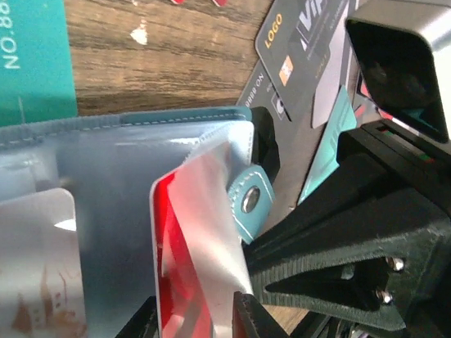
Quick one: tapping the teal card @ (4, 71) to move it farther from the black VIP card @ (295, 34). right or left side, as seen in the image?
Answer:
right
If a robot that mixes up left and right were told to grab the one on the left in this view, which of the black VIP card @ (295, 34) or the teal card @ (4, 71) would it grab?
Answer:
the black VIP card
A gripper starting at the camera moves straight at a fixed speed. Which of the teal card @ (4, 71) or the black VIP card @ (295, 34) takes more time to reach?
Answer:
the black VIP card
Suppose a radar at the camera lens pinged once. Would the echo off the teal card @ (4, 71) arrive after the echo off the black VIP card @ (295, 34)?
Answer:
no
